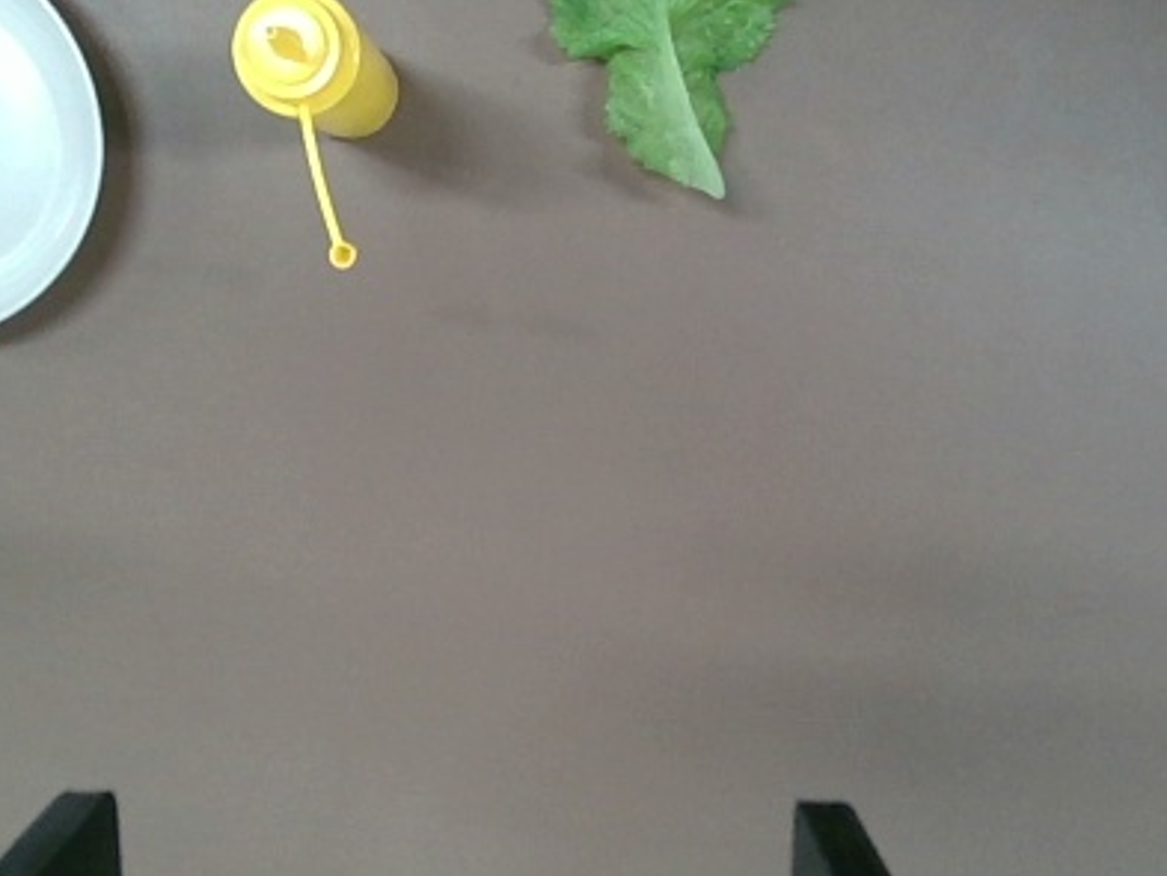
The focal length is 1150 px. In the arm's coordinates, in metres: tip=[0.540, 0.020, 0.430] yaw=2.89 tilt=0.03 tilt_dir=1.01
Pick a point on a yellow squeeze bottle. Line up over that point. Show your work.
Yellow squeeze bottle: pixel (307, 63)
Spot straight below the gripper: (519, 405)
Offset right in the picture ≈ -0.073 m
Offset up in the picture ≈ 0.148 m
Picture right, in the arm's axes = (cos(yaw), sin(yaw)) = (cos(2.89), sin(2.89)) = (-0.969, 0.249)
Picture up, in the arm's axes = (-sin(yaw), cos(yaw)) = (-0.249, -0.969)
Move = offset right × picture right + offset up × picture up = -0.073 × (-0.969, 0.249) + 0.148 × (-0.249, -0.969) = (0.034, -0.162) m
New position = tip + move = (0.540, 0.020) + (0.034, -0.162) = (0.574, -0.142) m
Length of the move = √(0.034² + (-0.162)²) = 0.166 m
Already lined up (within 0.02 m)? 0.166 ≥ 0.02, so no
